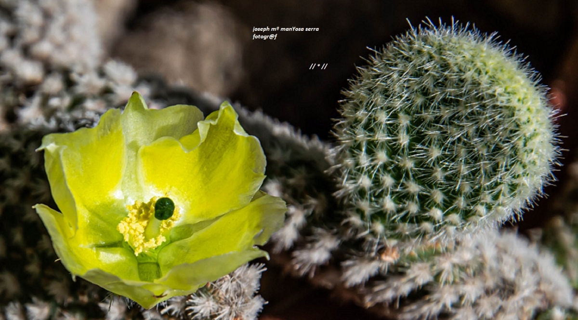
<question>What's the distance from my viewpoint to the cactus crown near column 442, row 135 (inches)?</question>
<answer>5.1</answer>
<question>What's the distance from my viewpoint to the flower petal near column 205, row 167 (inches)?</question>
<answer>5.1</answer>
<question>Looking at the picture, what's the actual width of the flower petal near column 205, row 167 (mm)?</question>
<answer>21</answer>
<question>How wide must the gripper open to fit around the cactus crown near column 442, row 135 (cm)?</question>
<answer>3.9</answer>
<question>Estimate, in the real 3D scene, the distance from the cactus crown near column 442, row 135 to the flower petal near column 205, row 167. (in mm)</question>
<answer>40</answer>
